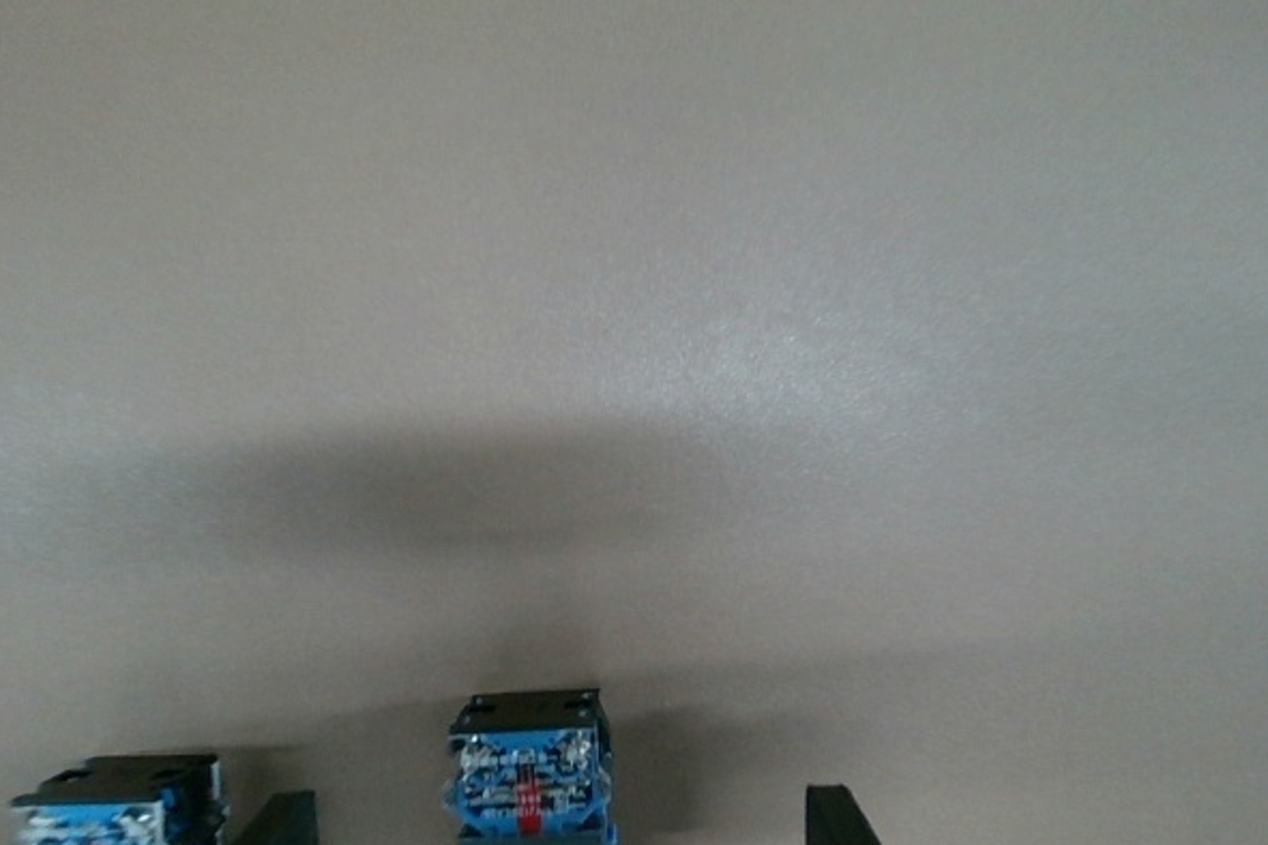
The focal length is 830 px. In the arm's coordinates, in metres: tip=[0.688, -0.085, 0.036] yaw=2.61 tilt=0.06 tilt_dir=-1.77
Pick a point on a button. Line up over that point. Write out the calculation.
Button: pixel (537, 841)
Spot straight below the gripper: (568, 763)
Error right in the picture ≈ -0.006 m
Error up in the picture ≈ -0.017 m
Picture right, in the arm's axes = (cos(yaw), sin(yaw)) = (cos(2.61), sin(2.61)) = (-0.862, 0.507)
Picture up, in the arm's axes = (-sin(yaw), cos(yaw)) = (-0.507, -0.862)
Move = error right × picture right + error up × picture up = -0.006 × (-0.862, 0.507) + (-0.017) × (-0.507, -0.862) = (0.014, 0.012) m
New position = tip + move = (0.688, -0.085) + (0.014, 0.012) = (0.702, -0.073) m
Distance to move = √(0.014² + 0.012²) = 0.018 m
Lined up to begin with (within 0.02 m)? 0.018 < 0.02, so yes
